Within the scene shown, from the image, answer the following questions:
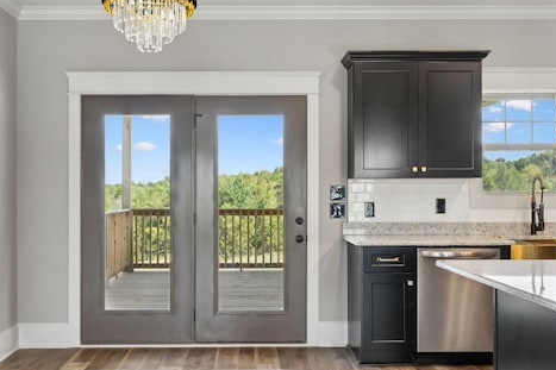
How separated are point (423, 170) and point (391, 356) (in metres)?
1.43

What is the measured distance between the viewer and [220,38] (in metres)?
4.59

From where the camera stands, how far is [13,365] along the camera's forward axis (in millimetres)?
3992

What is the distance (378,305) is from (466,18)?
8.22 ft

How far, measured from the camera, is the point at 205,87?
4.53m

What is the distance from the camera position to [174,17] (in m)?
2.62

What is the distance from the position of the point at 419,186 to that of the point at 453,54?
42.7 inches

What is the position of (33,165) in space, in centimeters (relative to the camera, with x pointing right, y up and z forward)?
(-202, 16, 448)

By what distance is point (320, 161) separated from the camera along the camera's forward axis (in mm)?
4628

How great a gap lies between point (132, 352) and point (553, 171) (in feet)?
12.5

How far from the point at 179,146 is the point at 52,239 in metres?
1.30

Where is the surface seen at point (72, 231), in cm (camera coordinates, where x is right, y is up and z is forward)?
(-170, -38, 448)

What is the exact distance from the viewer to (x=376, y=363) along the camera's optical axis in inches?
163

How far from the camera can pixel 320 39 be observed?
15.3ft

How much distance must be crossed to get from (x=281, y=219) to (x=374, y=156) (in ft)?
3.01

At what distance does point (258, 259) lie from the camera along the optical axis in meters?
4.60

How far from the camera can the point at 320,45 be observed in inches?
183

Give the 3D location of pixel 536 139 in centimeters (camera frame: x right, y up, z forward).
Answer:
(218, 38, 480)
